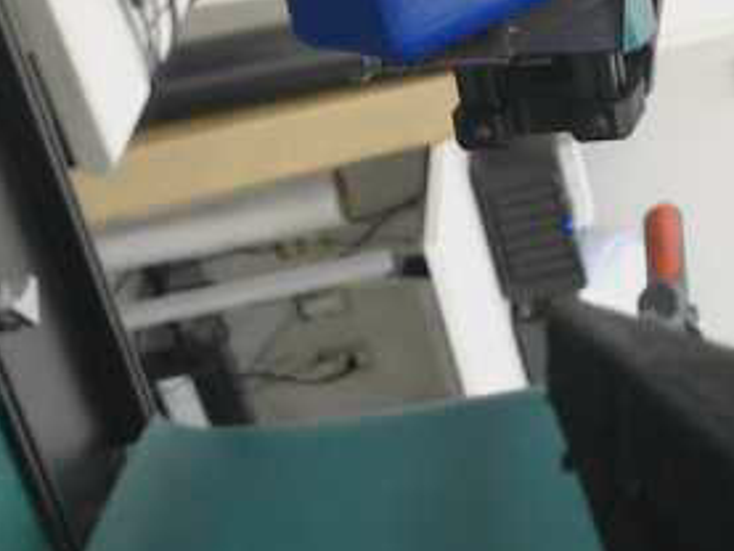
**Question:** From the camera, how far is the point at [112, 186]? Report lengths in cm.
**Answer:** 170.0 centimeters

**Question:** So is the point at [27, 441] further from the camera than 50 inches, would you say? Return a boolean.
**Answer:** false

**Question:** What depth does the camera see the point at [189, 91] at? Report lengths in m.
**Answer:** 1.667 meters

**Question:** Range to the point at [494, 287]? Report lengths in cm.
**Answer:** 198.9 centimeters

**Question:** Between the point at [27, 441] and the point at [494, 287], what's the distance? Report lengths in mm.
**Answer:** 1229 millimeters

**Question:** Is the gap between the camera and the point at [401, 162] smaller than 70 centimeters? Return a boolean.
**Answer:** false

